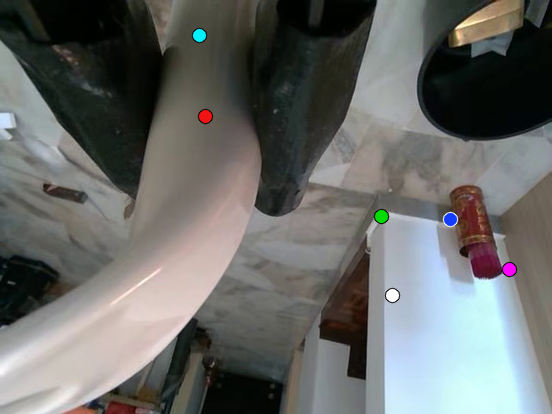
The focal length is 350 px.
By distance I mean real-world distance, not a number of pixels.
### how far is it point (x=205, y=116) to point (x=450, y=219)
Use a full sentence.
The 3D distance between point (x=205, y=116) and point (x=450, y=219) comes to 51.6 inches.

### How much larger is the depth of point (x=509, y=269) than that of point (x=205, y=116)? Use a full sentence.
Seen from the camera, point (x=509, y=269) lies further off than point (x=205, y=116) by about 41.9 inches.

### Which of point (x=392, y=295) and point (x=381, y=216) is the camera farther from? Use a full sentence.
Between point (x=392, y=295) and point (x=381, y=216), the greater distance from the camera belongs to point (x=381, y=216).

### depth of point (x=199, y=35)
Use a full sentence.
In this image, the depth of point (x=199, y=35) is roughly 2.8 inches.

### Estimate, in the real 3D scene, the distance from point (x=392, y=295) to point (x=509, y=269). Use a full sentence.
Going straight from point (x=392, y=295) to point (x=509, y=269) covers 16.8 inches.

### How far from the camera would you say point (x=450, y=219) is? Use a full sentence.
Along the camera's viewing axis, point (x=450, y=219) is 47.6 inches out.

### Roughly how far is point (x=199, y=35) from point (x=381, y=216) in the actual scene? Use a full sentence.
The real-world distance between point (x=199, y=35) and point (x=381, y=216) is approximately 47.8 inches.

